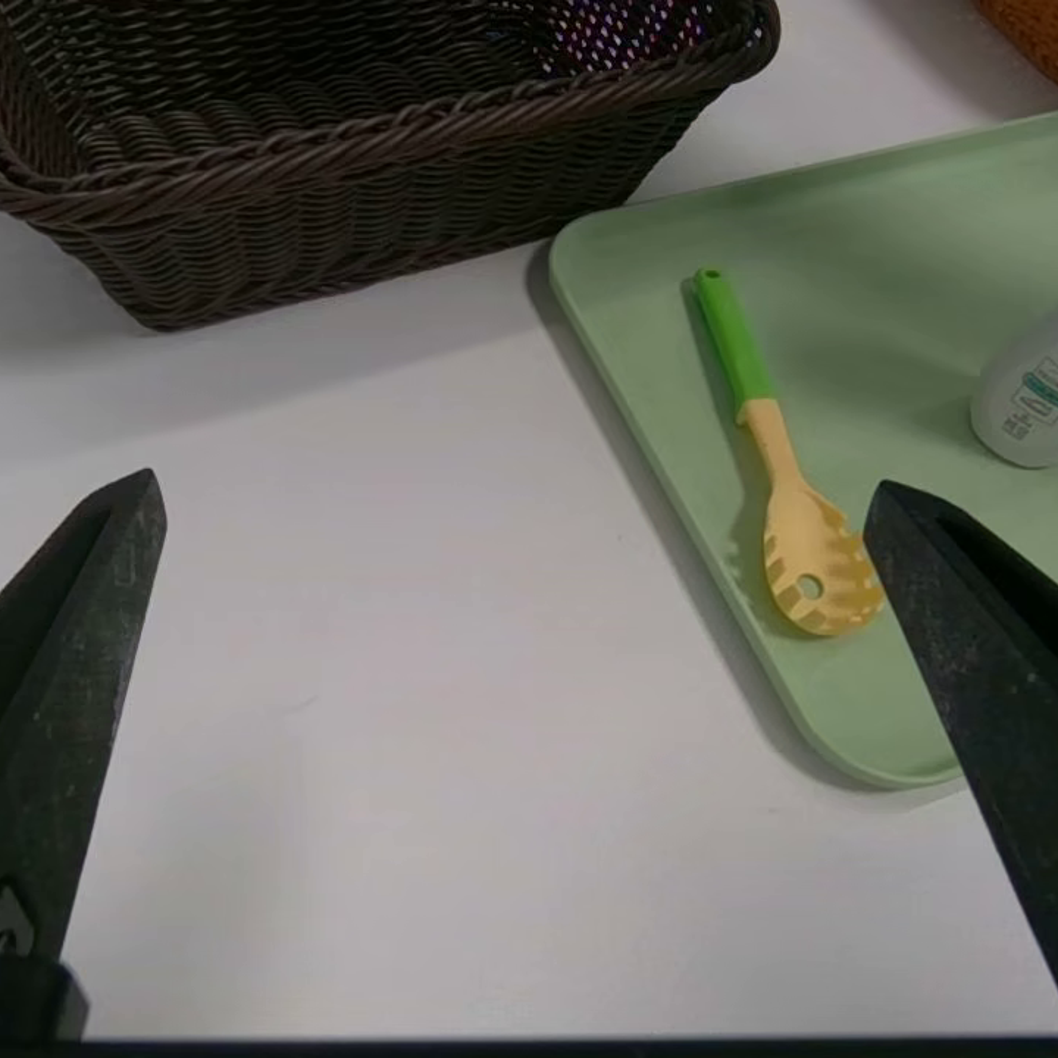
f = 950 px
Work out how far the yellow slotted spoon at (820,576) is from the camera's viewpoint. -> 32.5 centimeters
